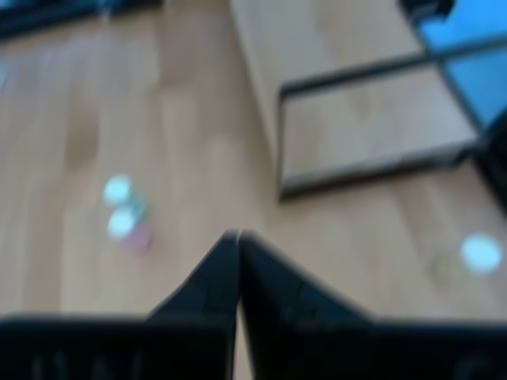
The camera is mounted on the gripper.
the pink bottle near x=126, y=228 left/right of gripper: Left.
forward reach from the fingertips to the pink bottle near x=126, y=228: 20.3 cm.
